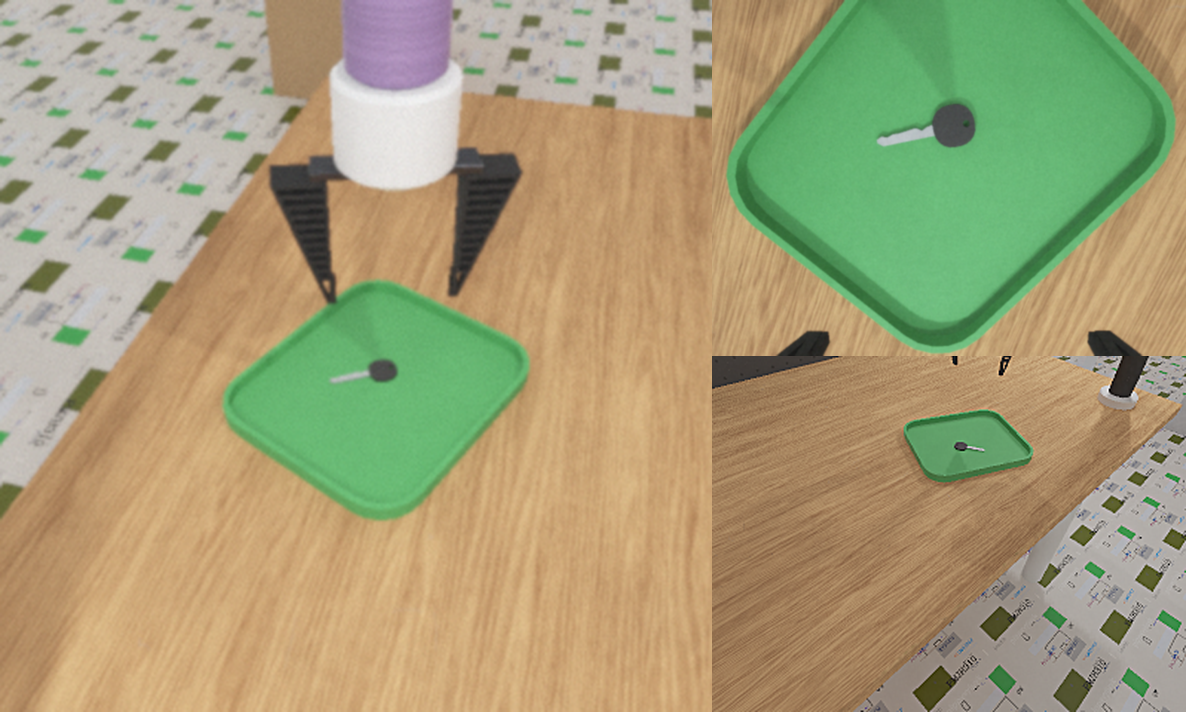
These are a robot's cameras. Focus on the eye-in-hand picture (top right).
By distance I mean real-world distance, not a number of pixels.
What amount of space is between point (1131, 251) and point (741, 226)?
0.25 m

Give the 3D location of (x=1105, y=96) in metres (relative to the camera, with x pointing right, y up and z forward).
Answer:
(0.089, 0.046, 0.213)

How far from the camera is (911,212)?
23.1cm

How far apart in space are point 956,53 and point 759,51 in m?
0.11

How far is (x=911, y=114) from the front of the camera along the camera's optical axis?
0.22 metres

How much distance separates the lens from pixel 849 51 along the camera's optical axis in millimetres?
210

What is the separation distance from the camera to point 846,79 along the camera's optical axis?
8.41 inches

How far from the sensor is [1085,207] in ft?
0.75

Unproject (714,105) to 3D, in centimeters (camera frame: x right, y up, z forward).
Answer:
(-13.8, 4.2, 22.2)

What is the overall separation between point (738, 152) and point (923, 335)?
0.16 m

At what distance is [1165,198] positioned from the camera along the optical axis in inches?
9.00

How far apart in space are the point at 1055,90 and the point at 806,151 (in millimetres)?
150

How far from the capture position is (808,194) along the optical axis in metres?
0.23

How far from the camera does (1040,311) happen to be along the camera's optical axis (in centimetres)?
24.8

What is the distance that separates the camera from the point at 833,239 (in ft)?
0.78

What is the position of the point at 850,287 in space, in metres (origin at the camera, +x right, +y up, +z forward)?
(-0.062, -0.069, 0.237)
